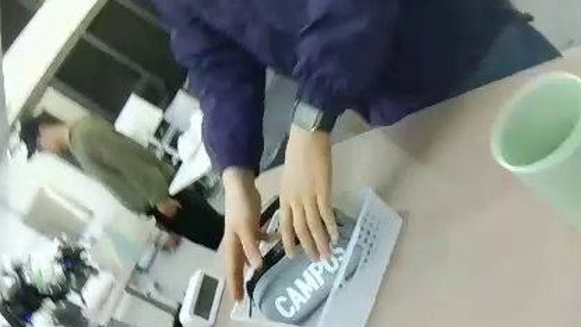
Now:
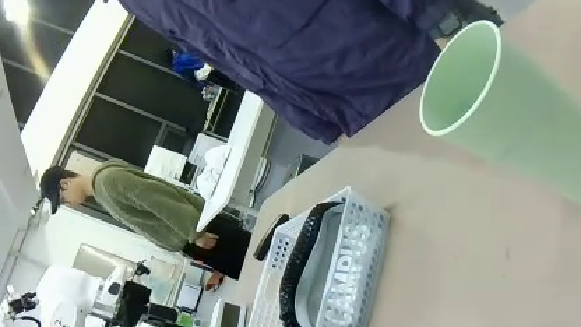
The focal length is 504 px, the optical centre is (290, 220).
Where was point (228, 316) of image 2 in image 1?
[206, 289]
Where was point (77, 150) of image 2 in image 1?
[54, 87]
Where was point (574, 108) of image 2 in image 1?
out of view
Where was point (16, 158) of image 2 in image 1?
out of view
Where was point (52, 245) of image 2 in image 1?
[14, 180]
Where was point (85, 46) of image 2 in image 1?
out of view
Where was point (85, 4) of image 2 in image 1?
out of view
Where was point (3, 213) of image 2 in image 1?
out of view
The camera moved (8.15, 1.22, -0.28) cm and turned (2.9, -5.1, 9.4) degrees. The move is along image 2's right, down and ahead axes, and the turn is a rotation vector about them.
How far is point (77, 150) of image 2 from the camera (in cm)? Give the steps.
In image 1: (54, 87)
Lens distortion: too large to triangulate
Depth by eye ~ 592.6 cm
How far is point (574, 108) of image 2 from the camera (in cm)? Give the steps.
In image 1: out of view, so can't triangulate
Depth by eye ~ 31.3 cm
